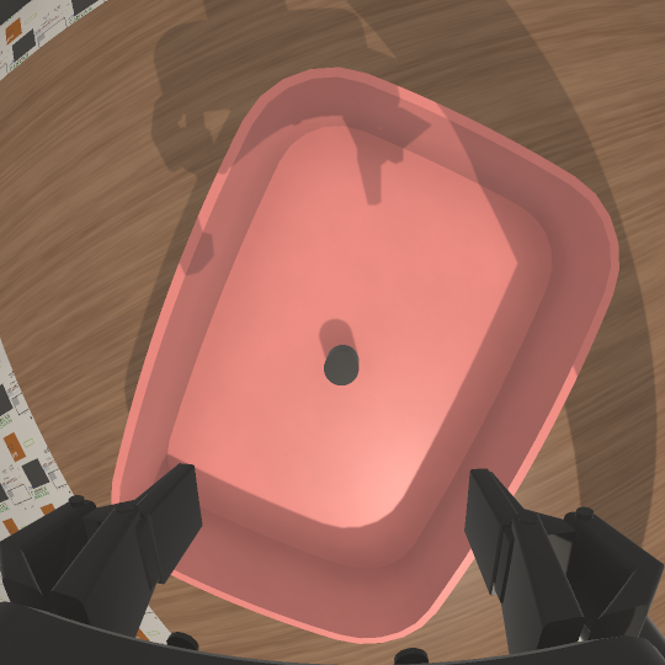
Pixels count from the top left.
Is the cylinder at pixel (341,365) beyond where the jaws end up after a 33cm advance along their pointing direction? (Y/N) N
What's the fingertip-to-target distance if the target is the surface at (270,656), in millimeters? 338mm
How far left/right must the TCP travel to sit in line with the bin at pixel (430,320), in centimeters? right 5.5cm
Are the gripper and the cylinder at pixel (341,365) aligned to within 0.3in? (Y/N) N
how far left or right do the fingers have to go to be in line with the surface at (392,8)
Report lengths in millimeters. right 31mm
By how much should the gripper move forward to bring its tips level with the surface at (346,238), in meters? 0.168m
